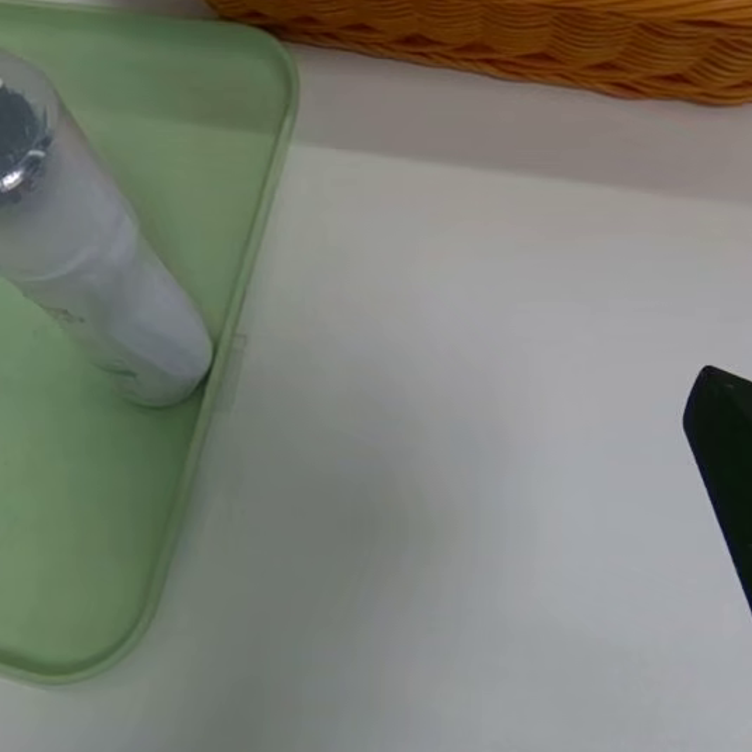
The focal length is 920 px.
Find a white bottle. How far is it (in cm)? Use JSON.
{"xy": [0, 162], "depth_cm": 20.0}
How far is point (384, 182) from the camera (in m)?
0.356
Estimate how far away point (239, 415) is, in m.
0.337
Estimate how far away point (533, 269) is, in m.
0.336
